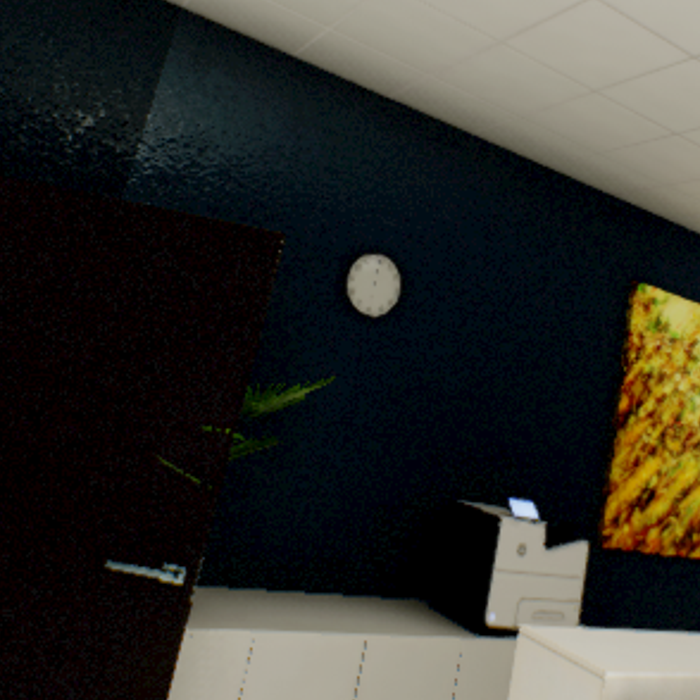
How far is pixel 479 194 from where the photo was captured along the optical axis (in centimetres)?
377

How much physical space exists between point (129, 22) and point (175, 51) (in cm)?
20

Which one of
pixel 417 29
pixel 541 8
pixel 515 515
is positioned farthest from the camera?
pixel 515 515

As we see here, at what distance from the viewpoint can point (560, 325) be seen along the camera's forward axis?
4030mm

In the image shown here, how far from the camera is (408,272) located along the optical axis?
360 centimetres

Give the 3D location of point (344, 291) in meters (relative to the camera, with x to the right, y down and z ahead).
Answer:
(-0.02, -0.28, 3.45)

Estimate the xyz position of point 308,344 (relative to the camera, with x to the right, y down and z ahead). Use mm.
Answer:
(-167, -50, 3402)

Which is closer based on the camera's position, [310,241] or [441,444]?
[310,241]

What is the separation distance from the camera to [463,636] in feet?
10.5

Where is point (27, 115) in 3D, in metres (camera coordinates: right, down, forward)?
(-1.18, -0.89, 2.86)

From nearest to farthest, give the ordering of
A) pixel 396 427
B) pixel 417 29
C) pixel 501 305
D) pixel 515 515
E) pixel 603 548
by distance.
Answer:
1. pixel 417 29
2. pixel 515 515
3. pixel 396 427
4. pixel 501 305
5. pixel 603 548

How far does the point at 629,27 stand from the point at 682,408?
268 cm

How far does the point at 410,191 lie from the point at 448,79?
24.4 inches

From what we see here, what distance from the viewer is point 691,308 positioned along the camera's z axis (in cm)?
443

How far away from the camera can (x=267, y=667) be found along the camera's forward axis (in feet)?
9.38

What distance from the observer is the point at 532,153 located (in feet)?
12.4

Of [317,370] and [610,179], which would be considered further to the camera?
[610,179]

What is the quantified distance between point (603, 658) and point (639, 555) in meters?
2.97

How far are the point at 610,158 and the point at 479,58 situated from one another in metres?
1.10

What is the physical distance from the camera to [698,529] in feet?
14.7

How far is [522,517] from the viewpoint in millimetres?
3345

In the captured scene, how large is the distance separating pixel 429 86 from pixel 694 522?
9.76 feet
